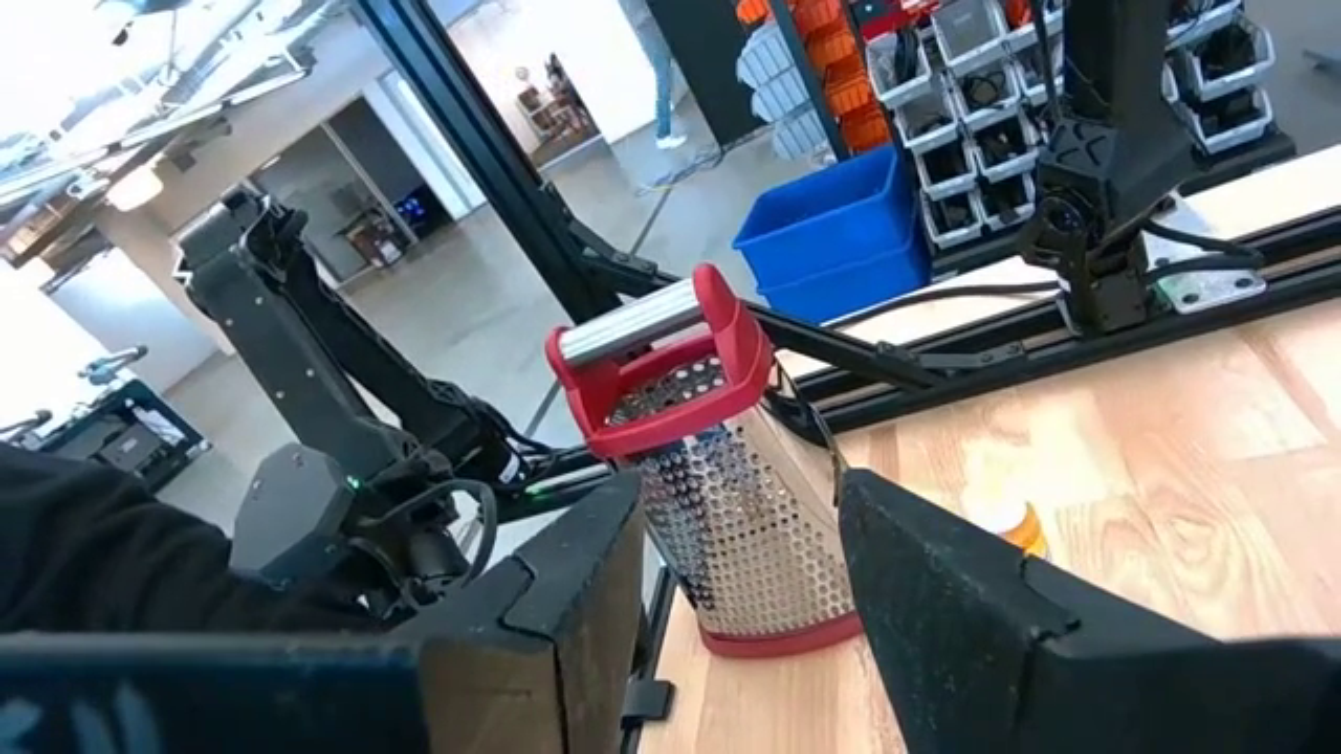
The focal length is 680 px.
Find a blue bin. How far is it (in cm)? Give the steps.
Position in the image: (830, 220)
Opposite edges: (741, 252), (908, 191)
Span in pixels = √((908 - 741)² + (252 - 191)²) = 178 px
Real span ≈ 54.9 cm
Distance from the camera = focal length × real span / span in pixels = 680 × 54.9 / 178 = 209.7 cm
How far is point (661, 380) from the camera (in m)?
0.437
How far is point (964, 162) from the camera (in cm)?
193.7
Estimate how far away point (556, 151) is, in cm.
529.3
